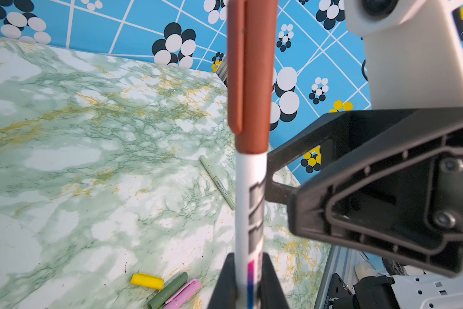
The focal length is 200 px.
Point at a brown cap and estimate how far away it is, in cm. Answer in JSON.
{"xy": [253, 7], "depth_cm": 4.7}
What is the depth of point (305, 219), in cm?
7.7
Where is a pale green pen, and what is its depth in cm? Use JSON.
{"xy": [208, 166], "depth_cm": 45.0}
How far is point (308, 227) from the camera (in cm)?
7.8
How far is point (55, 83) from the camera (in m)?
0.348
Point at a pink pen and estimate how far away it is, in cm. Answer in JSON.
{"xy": [184, 293], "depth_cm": 27.3}
